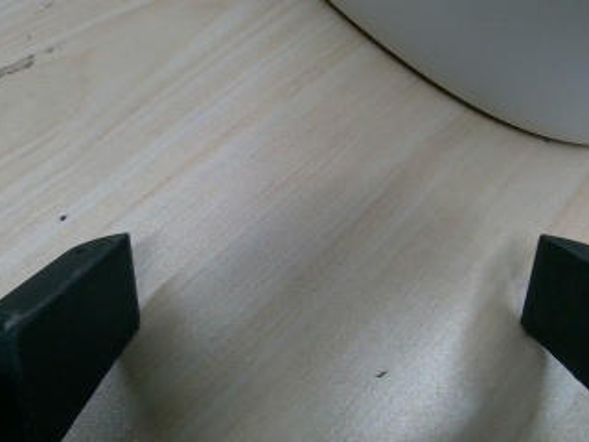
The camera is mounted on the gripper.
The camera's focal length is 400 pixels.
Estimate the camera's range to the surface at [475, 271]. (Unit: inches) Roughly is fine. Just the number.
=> 4
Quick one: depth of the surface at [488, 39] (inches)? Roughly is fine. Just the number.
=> 4
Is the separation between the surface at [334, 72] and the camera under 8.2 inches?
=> Yes
